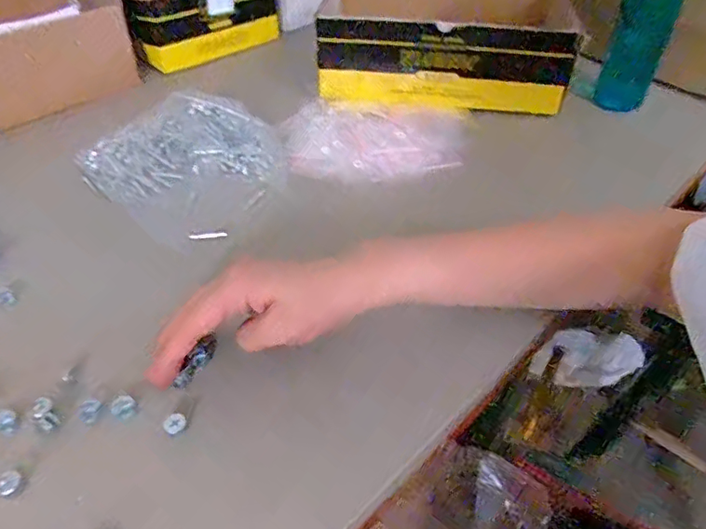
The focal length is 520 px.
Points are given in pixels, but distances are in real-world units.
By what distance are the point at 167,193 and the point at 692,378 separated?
0.48 metres

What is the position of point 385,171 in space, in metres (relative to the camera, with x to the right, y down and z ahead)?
(0.034, -0.098, 0.556)

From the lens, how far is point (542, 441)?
0.36 meters

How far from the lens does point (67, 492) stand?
33.3 cm

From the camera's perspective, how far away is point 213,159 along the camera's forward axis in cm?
57.6

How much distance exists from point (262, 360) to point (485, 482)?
0.590ft

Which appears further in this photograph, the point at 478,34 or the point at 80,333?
the point at 478,34

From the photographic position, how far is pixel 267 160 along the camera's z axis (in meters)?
0.57

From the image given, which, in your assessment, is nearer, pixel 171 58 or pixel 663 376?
pixel 663 376

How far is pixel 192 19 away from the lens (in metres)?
0.71

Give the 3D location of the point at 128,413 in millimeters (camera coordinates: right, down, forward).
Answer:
(-153, 102, 357)

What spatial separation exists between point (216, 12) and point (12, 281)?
1.607ft

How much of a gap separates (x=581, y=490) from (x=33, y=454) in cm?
35.5

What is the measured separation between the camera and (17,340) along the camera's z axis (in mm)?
394

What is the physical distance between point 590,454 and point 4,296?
1.509 feet

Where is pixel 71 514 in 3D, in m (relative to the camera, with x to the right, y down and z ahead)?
(-0.177, 0.157, 0.329)

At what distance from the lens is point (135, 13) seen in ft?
2.24

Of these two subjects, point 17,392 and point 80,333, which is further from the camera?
point 80,333

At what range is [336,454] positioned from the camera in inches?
15.04

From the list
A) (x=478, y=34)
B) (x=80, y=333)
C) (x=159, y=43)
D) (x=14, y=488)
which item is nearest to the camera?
(x=14, y=488)

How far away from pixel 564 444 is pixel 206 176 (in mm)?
422

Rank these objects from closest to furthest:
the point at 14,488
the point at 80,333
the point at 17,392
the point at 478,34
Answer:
1. the point at 14,488
2. the point at 17,392
3. the point at 80,333
4. the point at 478,34

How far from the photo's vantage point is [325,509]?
37.1 centimetres
